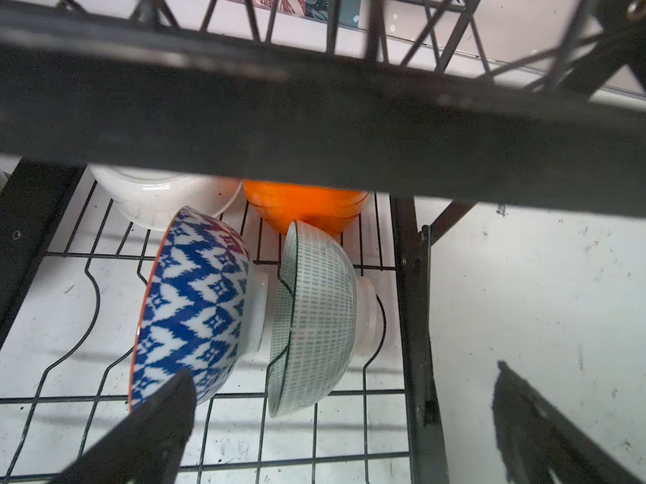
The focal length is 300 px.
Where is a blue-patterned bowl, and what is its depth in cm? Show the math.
Location: (201, 325)
Endpoints: (143, 303), (262, 330)
Span in the image = sqrt((262 - 143)^2 + (330 - 303)^2) = 122 px
True span: about 6.4 cm
Distance = focal length * true span / span in the image = 300 * 6.4 / 122 = 15.7 cm
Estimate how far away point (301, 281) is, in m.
0.165
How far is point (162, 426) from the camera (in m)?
0.077
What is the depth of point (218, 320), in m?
0.151
